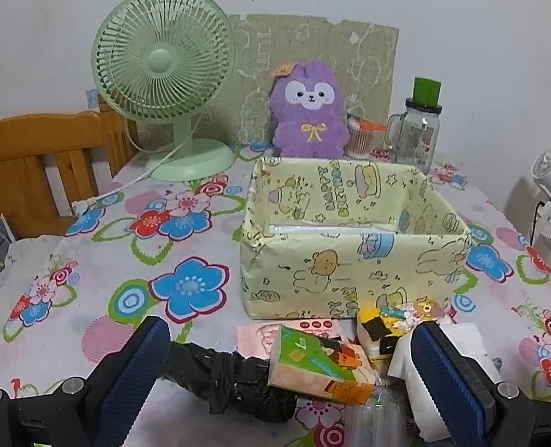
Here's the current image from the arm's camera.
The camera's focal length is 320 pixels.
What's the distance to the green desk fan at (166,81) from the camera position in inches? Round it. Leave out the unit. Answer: 16
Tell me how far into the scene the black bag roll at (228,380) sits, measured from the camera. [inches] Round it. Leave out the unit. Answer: 8
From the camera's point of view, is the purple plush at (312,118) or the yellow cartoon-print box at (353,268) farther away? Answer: purple plush
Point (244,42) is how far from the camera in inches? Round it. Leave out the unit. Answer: 22
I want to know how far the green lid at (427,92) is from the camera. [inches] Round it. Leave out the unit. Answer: 20
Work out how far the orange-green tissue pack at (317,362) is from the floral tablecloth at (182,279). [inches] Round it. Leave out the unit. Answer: 7
